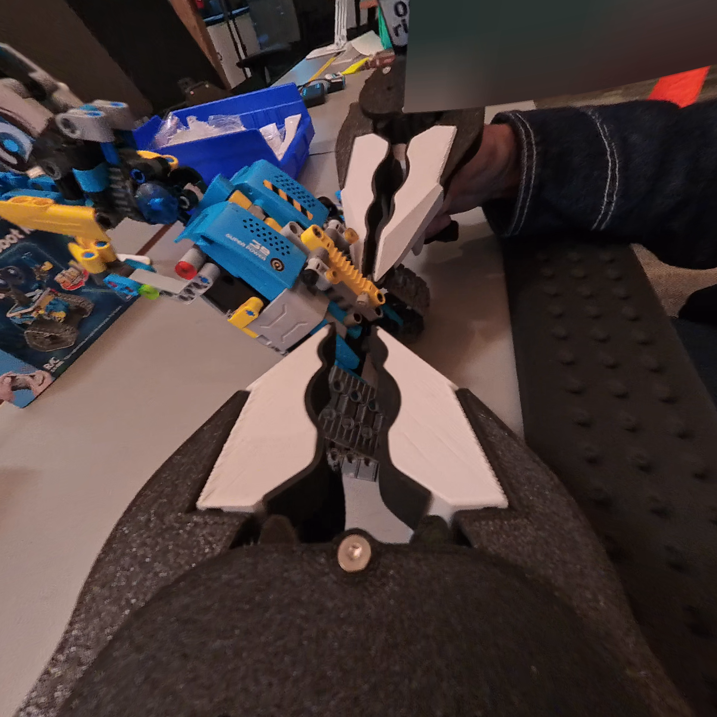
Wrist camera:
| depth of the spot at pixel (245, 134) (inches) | 15.3 |
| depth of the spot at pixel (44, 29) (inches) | 12.6 |
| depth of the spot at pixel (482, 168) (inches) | 8.8 |
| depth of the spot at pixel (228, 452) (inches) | 2.9 |
